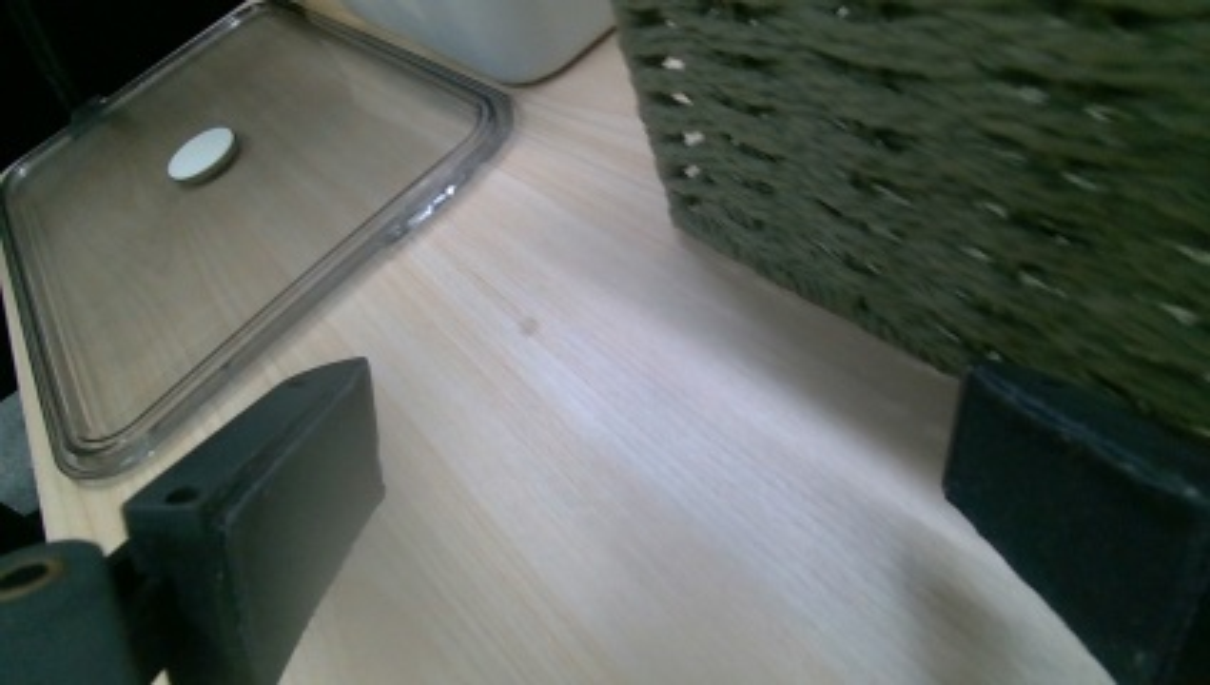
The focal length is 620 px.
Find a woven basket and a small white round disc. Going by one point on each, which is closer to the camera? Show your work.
Woven basket: at (934, 155), depth ≈ 10.0 cm
Small white round disc: at (204, 155), depth ≈ 29.4 cm
Compare the depths: 10.0 < 29.4
Closer: woven basket
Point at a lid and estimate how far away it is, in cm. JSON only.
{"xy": [175, 258], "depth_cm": 26.3}
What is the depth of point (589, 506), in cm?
14.4
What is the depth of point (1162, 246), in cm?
8.3
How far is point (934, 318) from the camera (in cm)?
12.5
